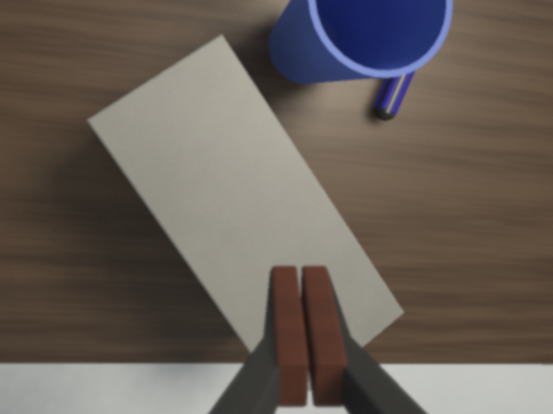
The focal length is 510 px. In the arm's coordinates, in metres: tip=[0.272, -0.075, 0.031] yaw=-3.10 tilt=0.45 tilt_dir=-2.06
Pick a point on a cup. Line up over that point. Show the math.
Cup: pixel (365, 8)
Where the gripper would land: (238, 234)
Gap right in the image ≈ 0.085 m
Gap up in the image ≈ 0.115 m
Image right, in the arm's axes = (cos(yaw), sin(yaw)) = (cos(-3.10), sin(-3.10)) = (-0.999, -0.042)
Image up, in the arm's axes = (-sin(yaw), cos(yaw)) = (0.042, -0.999)
Move = gap right * image right + gap up * image up = 0.085 * (-0.999, -0.042) + 0.115 * (0.042, -0.999) = (-0.080, -0.118) m
Target = tip + move = (0.272, -0.075) + (-0.080, -0.118) = (0.192, -0.193) m
Distance to move = sqrt((-0.080)^2 + (-0.118)^2) = 0.143 m
Lined up to begin with (within 0.02 m)? 0.143 >= 0.02, so no
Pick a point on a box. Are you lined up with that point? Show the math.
Box: pixel (236, 192)
Where the gripper would land: (238, 234)
Gap right in the image ≈ 0.000 m
Gap up in the image ≈ 0.017 m
Image right, in the arm's axes = (cos(yaw), sin(yaw)) = (cos(-3.10), sin(-3.10)) = (-0.999, -0.042)
Image up, in the arm's axes = (-sin(yaw), cos(yaw)) = (0.042, -0.999)
Move = gap right * image right + gap up * image up = 0.000 * (-0.999, -0.042) + 0.017 * (0.042, -0.999) = (0.001, -0.017) m
Target = tip + move = (0.272, -0.075) + (0.001, -0.017) = (0.273, -0.092) m
Distance to move = sqrt(0.001^2 + (-0.017)^2) = 0.017 m
Lined up (within 0.02 m)? 0.017 < 0.02, so yes
